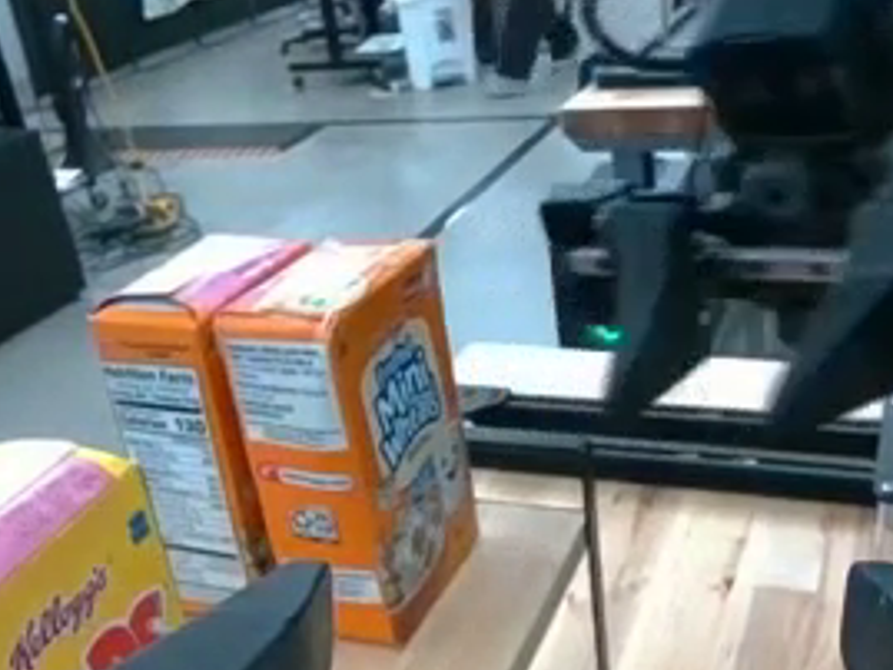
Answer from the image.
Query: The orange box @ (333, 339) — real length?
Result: Somewhere around 132mm.
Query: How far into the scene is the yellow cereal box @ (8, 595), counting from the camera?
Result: 216mm.
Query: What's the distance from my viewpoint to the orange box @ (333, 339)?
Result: Around 311mm.
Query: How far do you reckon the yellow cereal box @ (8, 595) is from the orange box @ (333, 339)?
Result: Roughly 123mm in a straight line.
